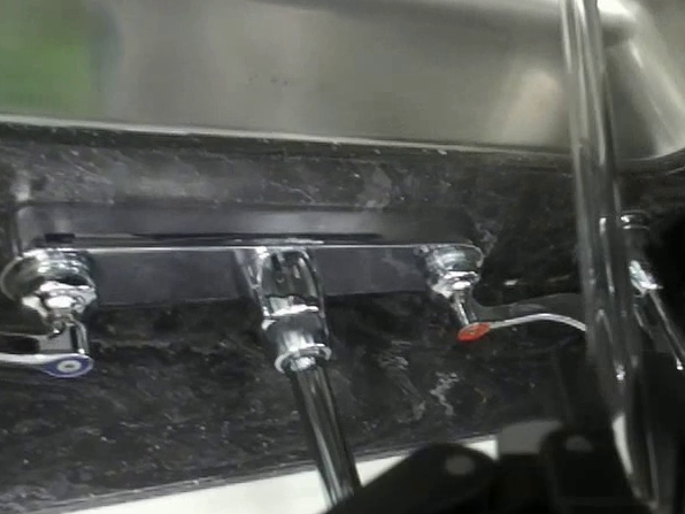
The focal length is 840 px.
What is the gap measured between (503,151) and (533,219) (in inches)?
2.39

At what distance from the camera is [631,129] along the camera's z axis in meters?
0.52

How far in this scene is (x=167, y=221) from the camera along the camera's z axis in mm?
407

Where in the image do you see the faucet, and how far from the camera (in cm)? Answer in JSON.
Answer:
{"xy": [292, 314], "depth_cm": 41.0}

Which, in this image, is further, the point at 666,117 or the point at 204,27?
the point at 666,117

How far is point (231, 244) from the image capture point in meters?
0.41

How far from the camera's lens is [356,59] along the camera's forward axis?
0.46 meters

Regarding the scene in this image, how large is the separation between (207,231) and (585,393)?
0.29 metres

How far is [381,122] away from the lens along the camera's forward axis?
0.44m

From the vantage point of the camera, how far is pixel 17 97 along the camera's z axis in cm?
37.1

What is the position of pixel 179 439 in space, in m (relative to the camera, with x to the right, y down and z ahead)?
(-0.080, 0.091, 0.432)

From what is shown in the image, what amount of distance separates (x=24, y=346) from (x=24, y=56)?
4.83 inches

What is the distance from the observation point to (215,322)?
0.48 m

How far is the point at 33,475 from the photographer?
413 millimetres

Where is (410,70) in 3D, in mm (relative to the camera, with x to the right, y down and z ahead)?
(39, -103, 475)

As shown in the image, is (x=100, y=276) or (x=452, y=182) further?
(x=452, y=182)

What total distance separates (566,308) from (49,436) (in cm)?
28.0

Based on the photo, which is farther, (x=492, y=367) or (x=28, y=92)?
(x=492, y=367)

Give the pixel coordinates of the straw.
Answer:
(590, 120)
